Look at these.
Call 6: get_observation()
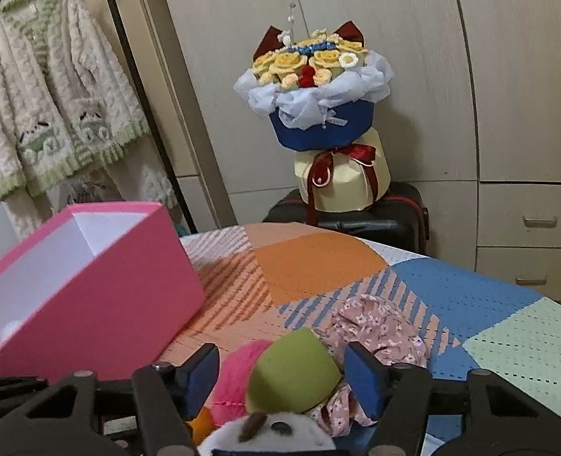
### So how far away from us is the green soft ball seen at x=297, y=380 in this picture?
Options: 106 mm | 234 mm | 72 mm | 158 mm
158 mm

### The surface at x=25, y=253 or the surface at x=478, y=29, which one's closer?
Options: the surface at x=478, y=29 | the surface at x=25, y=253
the surface at x=25, y=253

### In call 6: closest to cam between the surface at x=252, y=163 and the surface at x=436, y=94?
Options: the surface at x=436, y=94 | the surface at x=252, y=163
the surface at x=436, y=94

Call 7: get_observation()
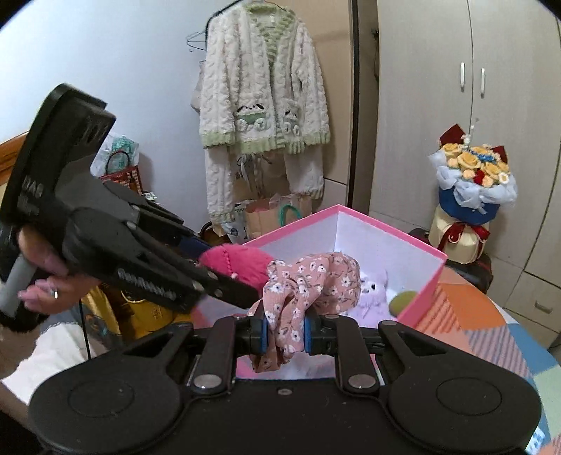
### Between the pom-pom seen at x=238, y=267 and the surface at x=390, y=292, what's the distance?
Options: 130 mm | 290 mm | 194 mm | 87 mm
290 mm

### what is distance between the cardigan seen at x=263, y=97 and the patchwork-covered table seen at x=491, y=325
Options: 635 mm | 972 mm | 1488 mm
972 mm

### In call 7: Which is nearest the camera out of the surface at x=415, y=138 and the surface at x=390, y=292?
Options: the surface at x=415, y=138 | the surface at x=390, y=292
the surface at x=390, y=292

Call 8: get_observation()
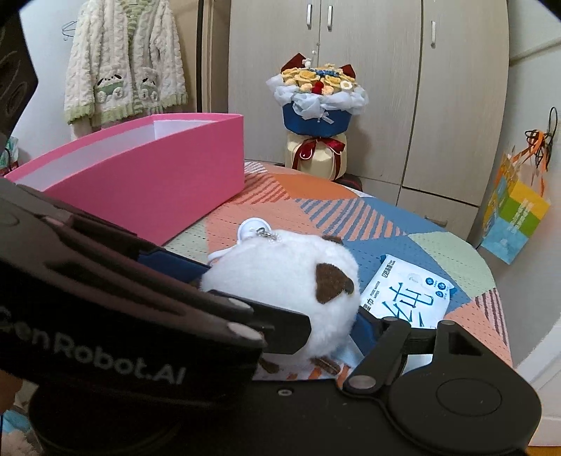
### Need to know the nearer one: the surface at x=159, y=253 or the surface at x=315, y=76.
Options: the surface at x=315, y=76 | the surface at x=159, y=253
the surface at x=159, y=253

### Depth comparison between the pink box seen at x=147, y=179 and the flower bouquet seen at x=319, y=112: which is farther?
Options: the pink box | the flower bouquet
the flower bouquet

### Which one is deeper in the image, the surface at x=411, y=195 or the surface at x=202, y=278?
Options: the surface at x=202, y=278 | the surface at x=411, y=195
the surface at x=411, y=195

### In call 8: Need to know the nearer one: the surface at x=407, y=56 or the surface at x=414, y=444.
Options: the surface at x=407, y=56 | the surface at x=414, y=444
the surface at x=414, y=444

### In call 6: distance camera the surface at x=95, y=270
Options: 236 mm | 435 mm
236 mm

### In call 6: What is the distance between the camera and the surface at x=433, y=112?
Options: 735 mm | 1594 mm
735 mm

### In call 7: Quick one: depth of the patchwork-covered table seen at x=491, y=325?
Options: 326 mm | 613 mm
326 mm

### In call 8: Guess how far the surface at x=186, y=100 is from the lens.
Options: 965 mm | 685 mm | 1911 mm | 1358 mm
965 mm

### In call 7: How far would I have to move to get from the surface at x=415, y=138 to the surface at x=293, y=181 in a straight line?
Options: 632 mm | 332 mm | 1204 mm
632 mm

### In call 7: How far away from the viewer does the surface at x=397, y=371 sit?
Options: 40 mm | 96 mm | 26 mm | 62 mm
62 mm

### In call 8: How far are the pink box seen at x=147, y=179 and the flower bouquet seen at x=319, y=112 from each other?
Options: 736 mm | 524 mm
524 mm

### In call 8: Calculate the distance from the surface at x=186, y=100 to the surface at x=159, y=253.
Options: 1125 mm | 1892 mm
1125 mm

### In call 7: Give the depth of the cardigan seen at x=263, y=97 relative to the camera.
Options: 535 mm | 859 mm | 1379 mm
859 mm

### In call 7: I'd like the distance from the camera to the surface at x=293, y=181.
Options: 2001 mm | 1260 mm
1260 mm

